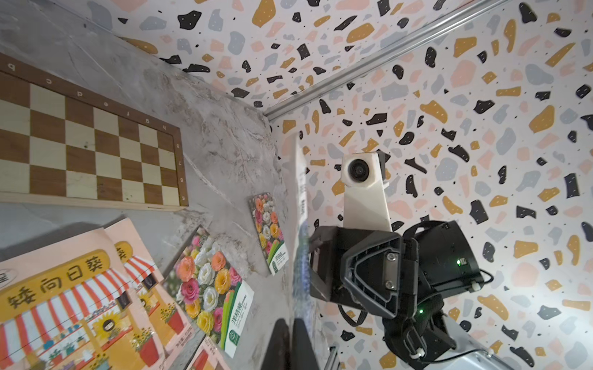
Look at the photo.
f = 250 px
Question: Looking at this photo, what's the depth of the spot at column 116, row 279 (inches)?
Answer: 10.3 inches

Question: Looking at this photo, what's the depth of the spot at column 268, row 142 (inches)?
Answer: 29.5 inches

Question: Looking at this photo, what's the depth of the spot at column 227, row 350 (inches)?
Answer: 15.0 inches

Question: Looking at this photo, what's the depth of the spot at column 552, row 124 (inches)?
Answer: 24.3 inches

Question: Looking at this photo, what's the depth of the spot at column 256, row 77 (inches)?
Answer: 24.9 inches

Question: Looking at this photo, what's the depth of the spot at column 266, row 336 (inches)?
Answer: 18.7 inches

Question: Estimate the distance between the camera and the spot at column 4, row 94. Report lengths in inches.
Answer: 8.3 inches

